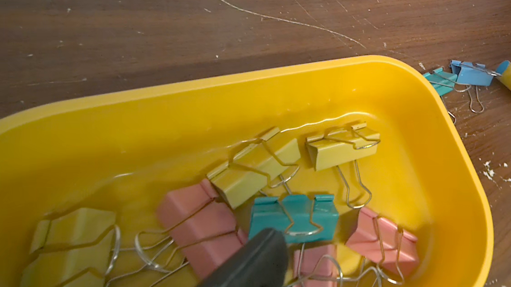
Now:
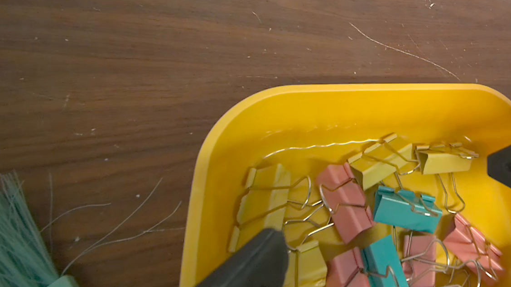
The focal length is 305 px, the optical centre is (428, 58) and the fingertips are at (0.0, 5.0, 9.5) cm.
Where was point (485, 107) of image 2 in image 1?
[388, 80]
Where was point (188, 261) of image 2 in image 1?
out of view
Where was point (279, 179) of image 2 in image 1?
[83, 232]
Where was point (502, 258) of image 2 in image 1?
[417, 244]
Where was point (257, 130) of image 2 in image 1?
[42, 164]
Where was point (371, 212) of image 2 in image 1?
[244, 235]
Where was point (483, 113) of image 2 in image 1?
[386, 87]
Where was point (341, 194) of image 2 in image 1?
[191, 227]
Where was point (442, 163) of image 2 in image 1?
[340, 153]
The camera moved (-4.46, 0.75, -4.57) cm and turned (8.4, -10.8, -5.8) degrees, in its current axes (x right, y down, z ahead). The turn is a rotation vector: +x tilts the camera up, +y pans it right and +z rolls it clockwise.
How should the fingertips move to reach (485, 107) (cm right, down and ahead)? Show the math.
In image 1: (388, 80)
Lens distortion: small
Corrected for the turn = (388, 80) rotated by (-8.4, 10.8, 5.8) degrees = (441, 124)
Shift in x = 441 - 485 = -44 px
Pixels from centre = 441 - 428 = 13 px
Depth = (focal length × move right - pixels from centre × move ahead) / shift = (305 × (-4.46) - 13 × (-4.57)) / (-44) = (-1360.3 - (-59.41)) / (-44) = -1300.89 / (-44) = 29.6 cm
Right of the camera ≈ 5.5 cm
Down from the camera ≈ 4.4 cm
Offset = (right, down, depth) - fingertips = (5.5, 4.4, 29.6) - (0.0, 5.0, 9.5) = (5.5, -0.6, 20.1) cm
If I closed now, would that point be between the fingertips? no
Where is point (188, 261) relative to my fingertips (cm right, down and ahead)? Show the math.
In image 1: out of view, so can't triangulate
Estimated depth ≈ 14.0 cm
Right of the camera ≈ -11.1 cm
Down from the camera ≈ 8.7 cm
Offset = (right, down, depth) - fingertips = (-11.1, 8.7, 14.0) - (0.0, 5.0, 9.5) = (-11.1, 3.7, 4.5) cm
If I closed now, would that point be between the fingertips? no
